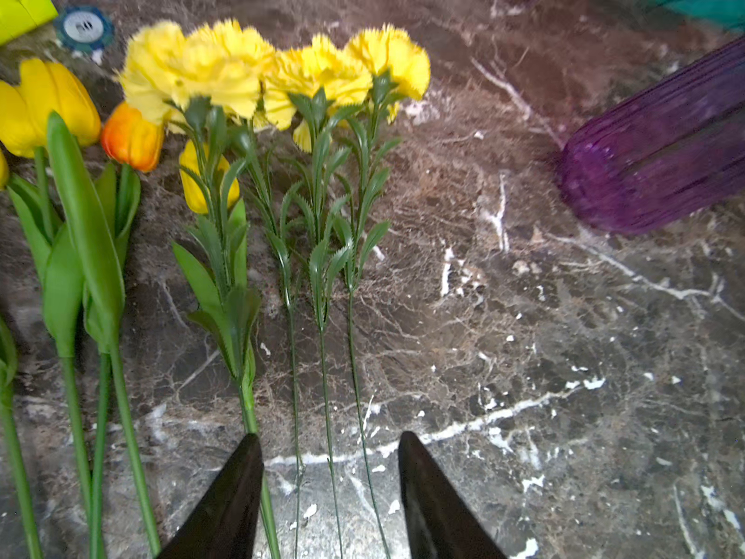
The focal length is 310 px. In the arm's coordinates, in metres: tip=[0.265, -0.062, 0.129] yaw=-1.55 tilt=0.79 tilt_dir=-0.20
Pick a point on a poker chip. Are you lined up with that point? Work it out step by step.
Poker chip: pixel (84, 25)
Where the gripper would land if lowered vertically: (289, 409)
Error right in the picture ≈ -0.168 m
Error up in the picture ≈ 0.263 m
Picture right, in the arm's axes = (cos(yaw), sin(yaw)) = (cos(-1.55), sin(-1.55)) = (0.021, -1.000)
Picture up, in the arm's axes = (-sin(yaw), cos(yaw)) = (1.000, 0.021)
Move = error right × picture right + error up × picture up = -0.168 × (0.021, -1.000) + 0.263 × (1.000, 0.021) = (0.259, 0.174) m
Goal = tip + move = (0.265, -0.062) + (0.259, 0.174) = (0.524, 0.112) m
Distance to move = √(0.259² + 0.174²) = 0.312 m
Lined up (within 0.02 m)? 0.312 ≥ 0.02, so no
